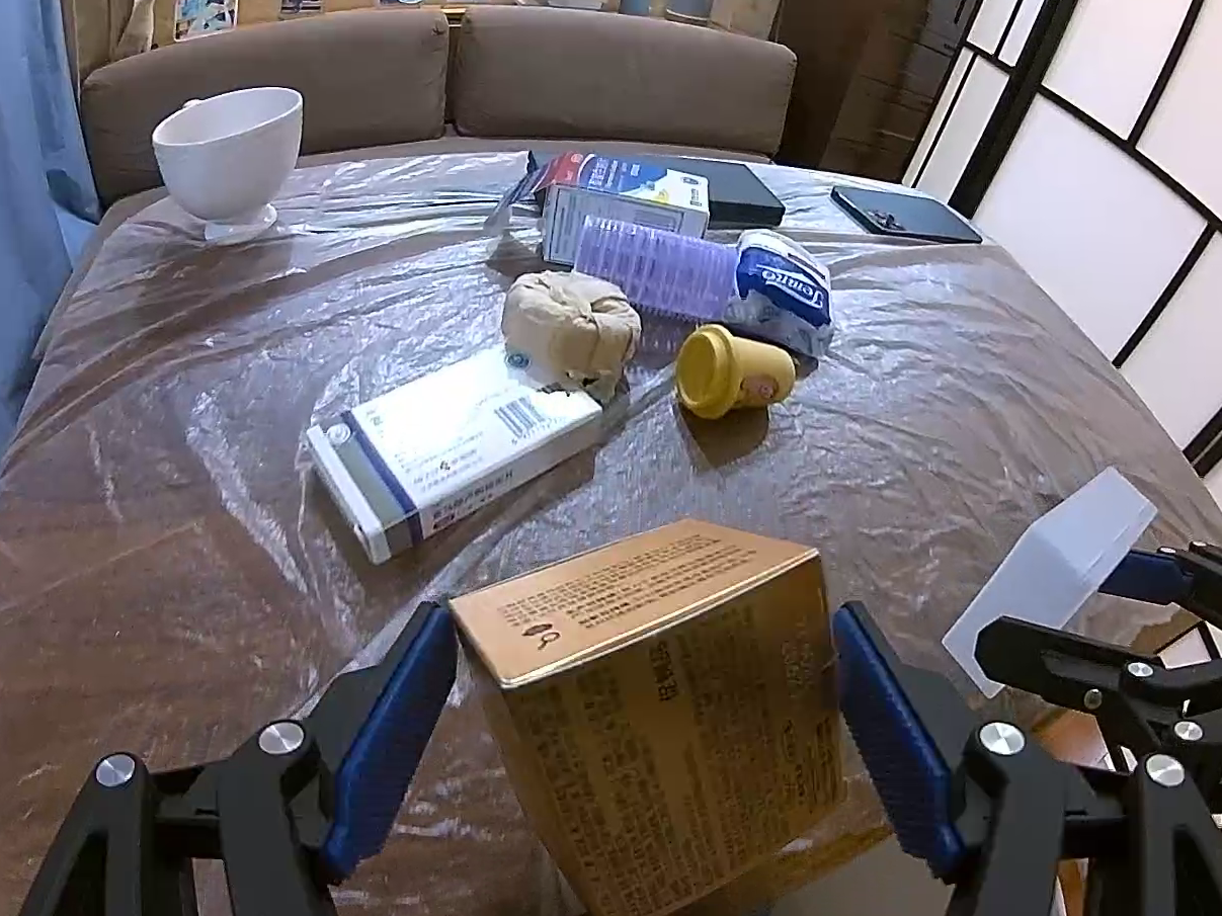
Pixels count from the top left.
1. State whether the purple roller at x=653, y=272 lies to the right or left of the white medicine box at x=452, y=455 as seen in the image.
right
2. would the purple roller at x=653, y=272 travel farther from the camera or closer to it on its way to the gold carton at x=673, y=713?
closer
3. On screen, must the tissue pack at x=784, y=289 move down or up to reach the white medicine box at x=452, y=455?
down
